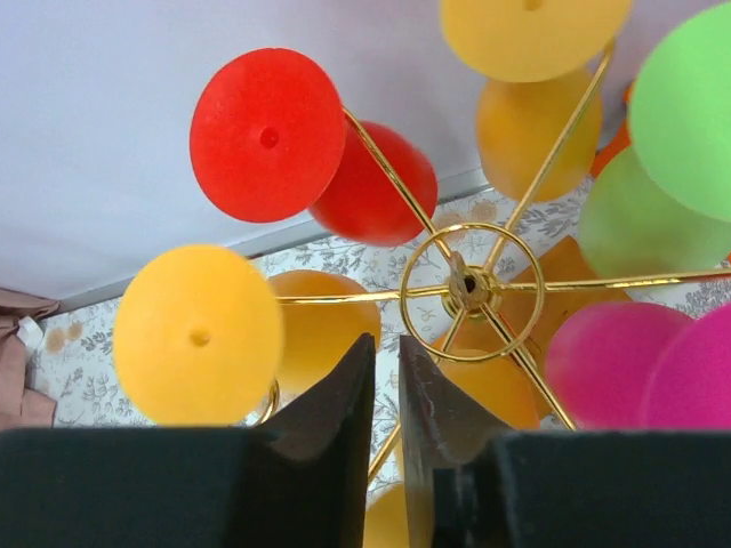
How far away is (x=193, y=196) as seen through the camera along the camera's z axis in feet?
1.768

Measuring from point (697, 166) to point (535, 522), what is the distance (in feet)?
0.579

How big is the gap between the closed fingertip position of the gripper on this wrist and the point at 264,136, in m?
0.116

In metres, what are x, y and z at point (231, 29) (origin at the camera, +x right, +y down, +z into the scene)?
(-0.091, -0.166, 0.341)

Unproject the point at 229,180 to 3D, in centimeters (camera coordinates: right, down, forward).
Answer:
(-5.9, -4.0, 21.8)

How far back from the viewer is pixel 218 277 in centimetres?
19.2

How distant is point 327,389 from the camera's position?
98mm

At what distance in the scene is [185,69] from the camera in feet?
1.211

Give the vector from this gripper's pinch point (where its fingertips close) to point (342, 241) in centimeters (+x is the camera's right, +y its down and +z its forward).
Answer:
(-3.4, -5.9, 45.0)

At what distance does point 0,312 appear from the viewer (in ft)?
2.391

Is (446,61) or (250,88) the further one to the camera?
(446,61)

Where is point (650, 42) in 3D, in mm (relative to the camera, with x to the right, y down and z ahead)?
(239, -194, 401)

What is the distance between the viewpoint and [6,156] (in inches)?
17.16

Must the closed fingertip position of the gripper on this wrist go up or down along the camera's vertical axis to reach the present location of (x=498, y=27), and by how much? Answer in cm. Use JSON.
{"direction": "up", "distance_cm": 12.0}

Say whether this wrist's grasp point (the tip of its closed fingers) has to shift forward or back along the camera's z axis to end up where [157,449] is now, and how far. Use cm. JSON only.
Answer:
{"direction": "back", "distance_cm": 11.6}

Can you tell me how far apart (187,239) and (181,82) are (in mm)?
285

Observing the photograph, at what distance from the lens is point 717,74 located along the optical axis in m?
0.160

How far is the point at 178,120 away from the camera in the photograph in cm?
42.0

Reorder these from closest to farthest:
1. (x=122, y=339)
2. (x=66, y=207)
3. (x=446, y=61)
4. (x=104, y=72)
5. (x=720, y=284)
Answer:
(x=122, y=339)
(x=104, y=72)
(x=446, y=61)
(x=720, y=284)
(x=66, y=207)

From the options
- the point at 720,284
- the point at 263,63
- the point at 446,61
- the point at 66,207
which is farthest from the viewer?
the point at 66,207

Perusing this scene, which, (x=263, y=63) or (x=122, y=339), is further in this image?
(x=263, y=63)

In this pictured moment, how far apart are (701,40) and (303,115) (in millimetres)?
150

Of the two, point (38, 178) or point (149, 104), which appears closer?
point (149, 104)

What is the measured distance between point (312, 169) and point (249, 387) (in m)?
0.091

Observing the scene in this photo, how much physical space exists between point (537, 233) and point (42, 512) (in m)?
0.519

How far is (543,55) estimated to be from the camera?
19.5 cm

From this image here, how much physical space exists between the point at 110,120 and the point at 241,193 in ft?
0.862
